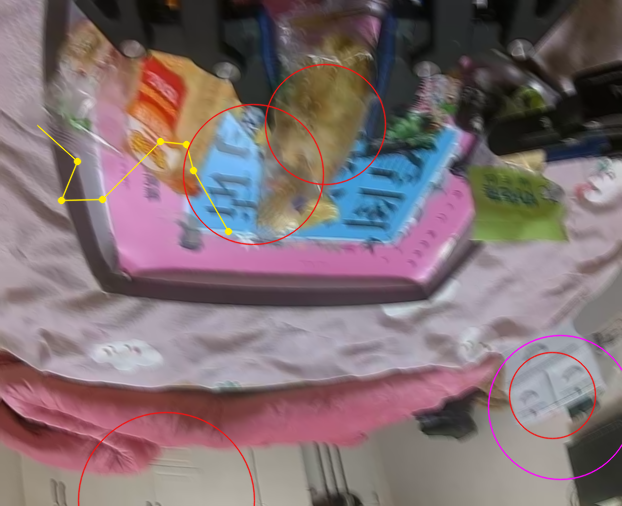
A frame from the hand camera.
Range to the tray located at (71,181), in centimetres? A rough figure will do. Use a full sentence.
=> The tray located at (71,181) lies at roughly 14 centimetres from the camera.
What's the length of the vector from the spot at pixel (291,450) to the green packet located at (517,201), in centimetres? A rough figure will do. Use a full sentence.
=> The Euclidean distance from the spot at pixel (291,450) to the green packet located at (517,201) measures 263 centimetres.
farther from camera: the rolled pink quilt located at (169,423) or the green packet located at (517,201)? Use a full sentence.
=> Between the rolled pink quilt located at (169,423) and the green packet located at (517,201), the object deeper in the scene is the rolled pink quilt.
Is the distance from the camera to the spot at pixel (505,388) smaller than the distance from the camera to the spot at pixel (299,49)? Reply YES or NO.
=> NO
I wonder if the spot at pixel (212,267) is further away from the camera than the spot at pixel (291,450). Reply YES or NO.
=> NO
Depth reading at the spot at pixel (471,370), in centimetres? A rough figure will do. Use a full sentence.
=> The photo places the spot at pixel (471,370) at a depth of 61 centimetres.
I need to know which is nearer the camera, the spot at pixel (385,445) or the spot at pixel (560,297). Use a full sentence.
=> Comparing how far the spot at pixel (385,445) and the spot at pixel (560,297) are from the camera, the nearer is the spot at pixel (560,297).
